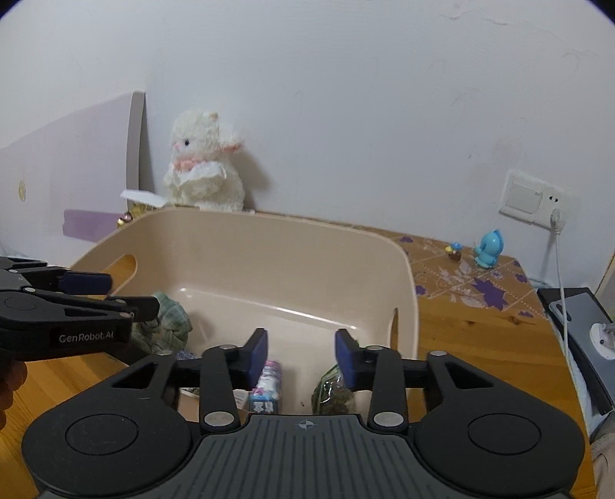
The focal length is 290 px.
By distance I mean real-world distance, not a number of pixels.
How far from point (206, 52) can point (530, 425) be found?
0.675 m

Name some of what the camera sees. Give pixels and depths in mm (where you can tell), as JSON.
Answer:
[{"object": "small dark-blue printed box", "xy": [267, 388]}, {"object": "green packet", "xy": [333, 395], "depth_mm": 208}, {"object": "scrunchie", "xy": [169, 323]}, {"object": "blue figurine", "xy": [488, 248], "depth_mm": 442}, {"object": "wall socket", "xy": [534, 200], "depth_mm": 427}, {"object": "wooden table", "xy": [461, 338], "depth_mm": 322}]

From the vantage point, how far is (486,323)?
34.2cm

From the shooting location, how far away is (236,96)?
19.09 inches

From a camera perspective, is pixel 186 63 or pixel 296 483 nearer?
pixel 296 483

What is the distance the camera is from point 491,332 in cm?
32.9

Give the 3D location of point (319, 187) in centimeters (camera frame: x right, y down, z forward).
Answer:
(2.6, -16.3, 55.4)

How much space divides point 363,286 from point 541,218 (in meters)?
0.463

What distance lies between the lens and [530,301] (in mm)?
383

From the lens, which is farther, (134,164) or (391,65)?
(134,164)

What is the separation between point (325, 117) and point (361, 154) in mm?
98

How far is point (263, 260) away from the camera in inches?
12.83

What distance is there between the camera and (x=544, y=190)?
16.20 inches

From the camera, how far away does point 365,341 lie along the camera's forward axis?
30.9 centimetres

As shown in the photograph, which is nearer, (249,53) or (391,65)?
(391,65)

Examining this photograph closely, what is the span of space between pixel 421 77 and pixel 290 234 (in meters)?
0.377

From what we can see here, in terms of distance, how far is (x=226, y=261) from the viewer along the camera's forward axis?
339 mm

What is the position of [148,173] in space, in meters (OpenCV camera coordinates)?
(-0.408, -0.248, 0.631)
